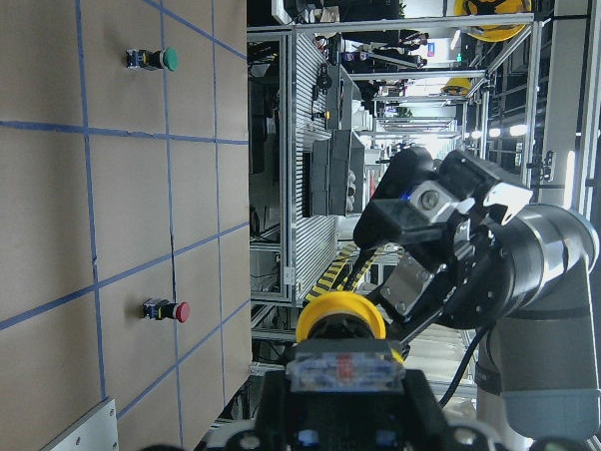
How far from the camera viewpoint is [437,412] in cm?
12.9

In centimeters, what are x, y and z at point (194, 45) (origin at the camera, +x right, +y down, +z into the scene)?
(-22.7, -38.5, 100.3)

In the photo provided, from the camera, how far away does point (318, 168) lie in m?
2.157

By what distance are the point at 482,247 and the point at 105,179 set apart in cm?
62.5

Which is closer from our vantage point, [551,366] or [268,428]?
[268,428]

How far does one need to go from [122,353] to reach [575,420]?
691mm

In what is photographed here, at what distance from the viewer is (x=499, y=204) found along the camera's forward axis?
282mm

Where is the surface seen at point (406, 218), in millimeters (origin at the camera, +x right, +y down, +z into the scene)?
(60, -4, 262)

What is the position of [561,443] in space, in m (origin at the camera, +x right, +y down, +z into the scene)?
(0.062, 0.052, 0.108)

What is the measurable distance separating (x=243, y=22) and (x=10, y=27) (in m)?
0.803

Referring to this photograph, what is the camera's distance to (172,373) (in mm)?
989

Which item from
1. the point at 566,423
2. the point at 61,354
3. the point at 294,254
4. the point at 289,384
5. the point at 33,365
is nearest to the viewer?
the point at 289,384

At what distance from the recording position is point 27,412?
60.8cm

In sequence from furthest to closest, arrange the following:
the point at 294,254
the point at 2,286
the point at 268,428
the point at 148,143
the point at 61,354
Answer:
1. the point at 294,254
2. the point at 148,143
3. the point at 61,354
4. the point at 2,286
5. the point at 268,428

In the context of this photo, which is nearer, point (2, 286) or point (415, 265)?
point (415, 265)

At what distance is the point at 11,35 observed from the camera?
1.824ft

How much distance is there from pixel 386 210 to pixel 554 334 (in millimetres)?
212

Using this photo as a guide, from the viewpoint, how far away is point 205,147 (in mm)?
1090

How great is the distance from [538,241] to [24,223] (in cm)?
57.7

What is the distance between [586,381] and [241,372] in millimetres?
1153

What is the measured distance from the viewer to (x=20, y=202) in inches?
22.86

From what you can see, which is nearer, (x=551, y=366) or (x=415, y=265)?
(x=415, y=265)

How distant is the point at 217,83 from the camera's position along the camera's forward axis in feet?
3.703
